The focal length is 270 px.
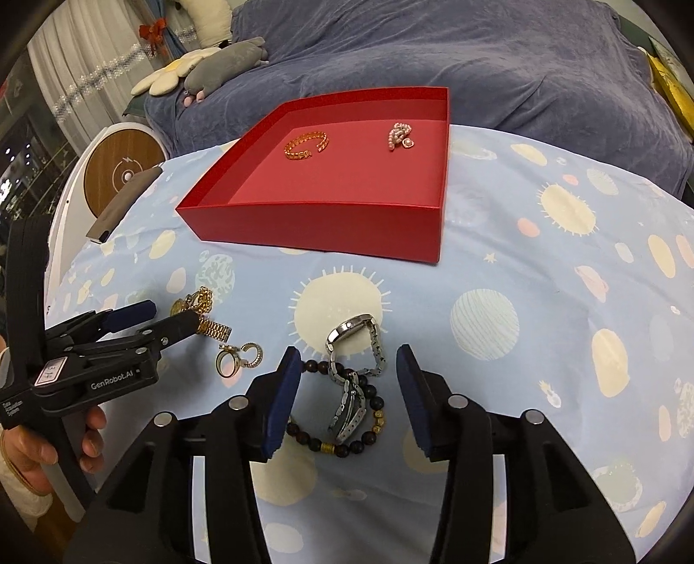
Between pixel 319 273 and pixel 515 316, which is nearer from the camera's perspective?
pixel 515 316

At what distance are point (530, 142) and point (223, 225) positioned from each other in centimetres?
35.7

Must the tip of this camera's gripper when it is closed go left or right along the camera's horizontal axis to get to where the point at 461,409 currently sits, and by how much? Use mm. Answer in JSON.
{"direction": "right", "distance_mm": 34}

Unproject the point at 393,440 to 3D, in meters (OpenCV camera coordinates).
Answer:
(0.025, 0.085, 0.124)

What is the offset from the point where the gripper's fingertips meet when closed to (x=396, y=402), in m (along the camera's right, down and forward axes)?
(0.026, 0.030, 0.007)

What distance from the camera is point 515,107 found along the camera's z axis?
47.9 cm

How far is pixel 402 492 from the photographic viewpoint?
0.106 m

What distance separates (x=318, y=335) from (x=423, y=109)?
0.991 ft

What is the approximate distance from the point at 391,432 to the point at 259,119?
96.7cm

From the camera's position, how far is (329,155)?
11.39 inches

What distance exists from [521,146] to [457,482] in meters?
0.332

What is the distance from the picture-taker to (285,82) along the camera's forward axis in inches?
26.52

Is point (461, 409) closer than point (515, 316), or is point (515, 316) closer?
point (461, 409)

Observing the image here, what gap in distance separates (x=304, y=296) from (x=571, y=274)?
20.1cm

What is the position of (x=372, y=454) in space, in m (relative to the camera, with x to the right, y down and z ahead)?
(0.013, 0.093, 0.121)

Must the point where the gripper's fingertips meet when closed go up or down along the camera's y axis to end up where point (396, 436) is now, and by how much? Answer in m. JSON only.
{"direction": "down", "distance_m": 0.047}

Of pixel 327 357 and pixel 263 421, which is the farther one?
pixel 327 357

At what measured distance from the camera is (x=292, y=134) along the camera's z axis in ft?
1.150

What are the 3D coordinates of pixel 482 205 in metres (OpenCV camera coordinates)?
(0.112, -0.063, 0.196)

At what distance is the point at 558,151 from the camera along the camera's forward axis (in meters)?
0.224

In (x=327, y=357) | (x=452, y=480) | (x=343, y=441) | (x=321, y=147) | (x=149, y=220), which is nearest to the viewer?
(x=452, y=480)

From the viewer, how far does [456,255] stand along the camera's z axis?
17.9 centimetres

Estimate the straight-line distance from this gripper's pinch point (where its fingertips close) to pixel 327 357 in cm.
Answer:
3.5

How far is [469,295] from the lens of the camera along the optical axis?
16.1 cm

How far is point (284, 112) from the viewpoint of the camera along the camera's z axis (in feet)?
1.098

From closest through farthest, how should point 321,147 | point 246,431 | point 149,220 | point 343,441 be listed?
point 246,431, point 343,441, point 321,147, point 149,220
